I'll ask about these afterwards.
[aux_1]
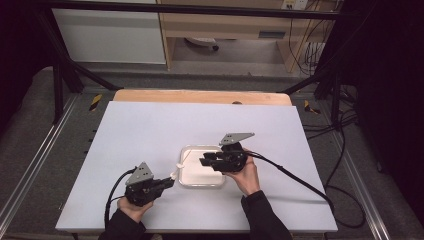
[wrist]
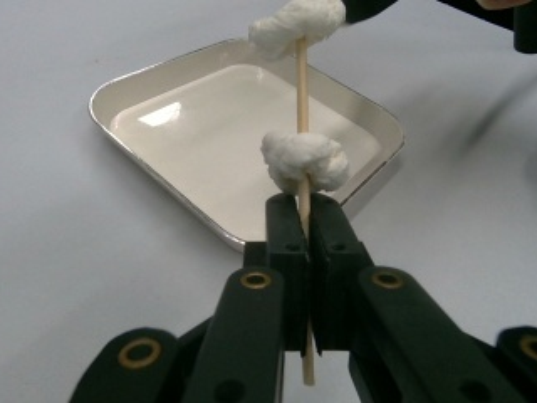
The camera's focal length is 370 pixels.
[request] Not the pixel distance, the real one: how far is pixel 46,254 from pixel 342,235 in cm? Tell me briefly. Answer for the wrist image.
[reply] The Euclidean distance from pixel 46,254 to pixel 342,235 measures 13.6 centimeters.
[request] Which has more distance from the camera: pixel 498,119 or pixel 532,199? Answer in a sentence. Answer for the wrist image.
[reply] Of pixel 532,199 and pixel 498,119, the one with the larger depth is pixel 498,119.
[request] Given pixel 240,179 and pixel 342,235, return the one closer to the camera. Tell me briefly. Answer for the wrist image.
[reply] Depth-wise, of pixel 240,179 and pixel 342,235, the nearer is pixel 342,235.
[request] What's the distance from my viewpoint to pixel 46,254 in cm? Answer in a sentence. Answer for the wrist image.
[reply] Seen from the camera, pixel 46,254 lies at a depth of 15.6 centimeters.
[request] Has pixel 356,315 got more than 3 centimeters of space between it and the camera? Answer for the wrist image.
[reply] yep
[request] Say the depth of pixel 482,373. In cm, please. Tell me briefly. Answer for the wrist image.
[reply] The camera's distance to pixel 482,373 comes out to 4.7 centimeters.
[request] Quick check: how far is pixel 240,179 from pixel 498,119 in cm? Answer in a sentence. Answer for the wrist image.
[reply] Pixel 498,119 lies at a distance from pixel 240,179 of about 23.0 centimeters.
